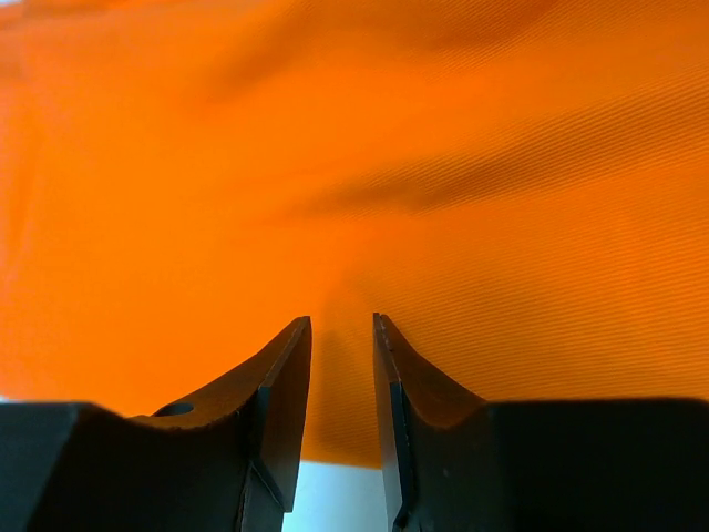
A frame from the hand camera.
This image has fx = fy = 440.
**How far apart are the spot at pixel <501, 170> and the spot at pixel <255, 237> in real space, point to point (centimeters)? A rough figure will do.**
roughly 11 centimeters

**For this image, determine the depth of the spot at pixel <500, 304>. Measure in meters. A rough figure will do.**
Maybe 0.14 meters.

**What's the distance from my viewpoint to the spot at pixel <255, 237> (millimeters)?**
It's 191 millimeters away.

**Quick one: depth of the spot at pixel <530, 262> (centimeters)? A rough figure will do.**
Depth: 14 centimeters.

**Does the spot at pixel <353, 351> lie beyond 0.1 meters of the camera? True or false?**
True

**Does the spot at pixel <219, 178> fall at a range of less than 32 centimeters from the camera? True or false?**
True

